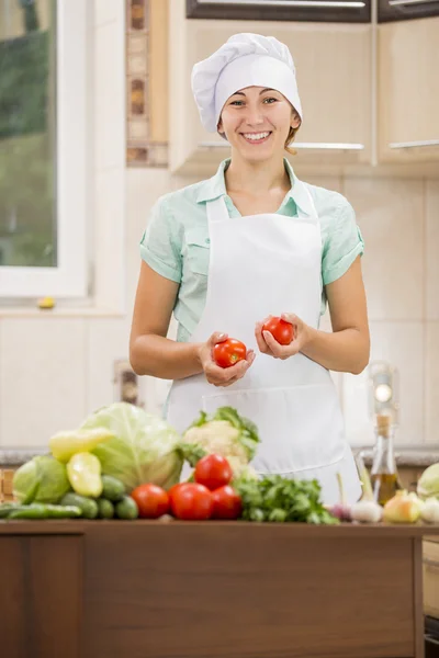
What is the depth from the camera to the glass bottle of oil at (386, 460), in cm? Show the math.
Opposite edges: (376, 415), (388, 500)
True size parallel to the image plane ≈ 15.8 cm
Apparent size = √((388 − 376)² + (500 − 415)²) = 86 px
Focal length ≈ 1770 px
Distance from the camera = focal length × true size / apparent size = 1770 × 15.8 / 86 = 325.2 cm
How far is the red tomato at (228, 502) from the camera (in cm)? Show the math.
Opposite edges: (226, 485), (226, 520)
True size parallel to the image plane ≈ 6.0 cm
Apparent size = 520 − 485 = 35 px
Distance from the camera = focal length × true size / apparent size = 1770 × 6.0 / 35 = 303.4 cm
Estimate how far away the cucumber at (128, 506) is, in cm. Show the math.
Opposite edges: (126, 495), (126, 520)
True size parallel to the image plane ≈ 4.2 cm
Apparent size = 520 − 495 = 25 px
Distance from the camera = focal length × true size / apparent size = 1770 × 4.2 / 25 = 297.4 cm
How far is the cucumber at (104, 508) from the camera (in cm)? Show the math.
Opposite edges: (103, 498), (103, 519)
True size parallel to the image plane ≈ 3.6 cm
Apparent size = 519 − 498 = 21 px
Distance from the camera = focal length × true size / apparent size = 1770 × 3.6 / 21 = 303.4 cm
